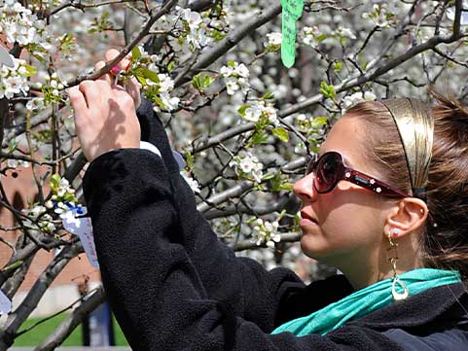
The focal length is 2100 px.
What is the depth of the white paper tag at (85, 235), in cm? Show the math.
Edges: (67, 207), (99, 268)
Physical size: about 9.6 cm
Size in pixels = sqrt((99 - 67)^2 + (268 - 207)^2) = 69 px
Distance from the camera = focal length * physical size / size in pixels = 2100 * 9.6 / 69 = 292.2 cm
